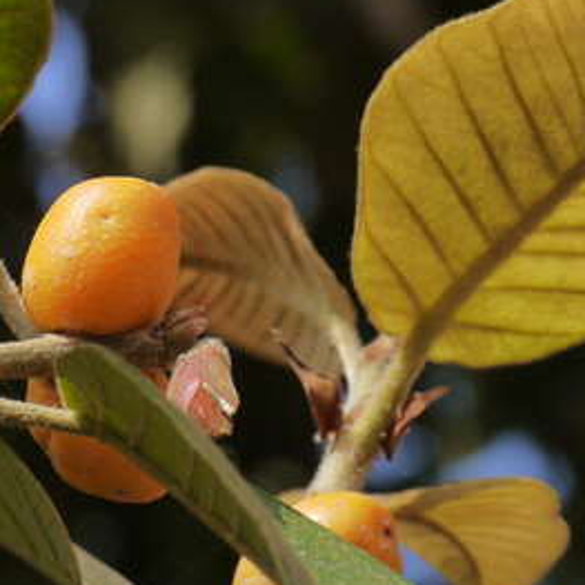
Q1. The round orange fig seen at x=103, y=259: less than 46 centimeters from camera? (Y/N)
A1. Y

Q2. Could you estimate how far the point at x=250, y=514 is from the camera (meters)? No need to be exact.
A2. 0.26 meters.

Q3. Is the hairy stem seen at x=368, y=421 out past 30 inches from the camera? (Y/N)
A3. N

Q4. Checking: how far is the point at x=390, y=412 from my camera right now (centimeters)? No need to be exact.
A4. Estimated at 32 centimeters.

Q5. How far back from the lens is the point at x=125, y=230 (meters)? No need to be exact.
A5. 0.29 meters or so.

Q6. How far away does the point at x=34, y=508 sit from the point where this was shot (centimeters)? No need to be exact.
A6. 31 centimeters.

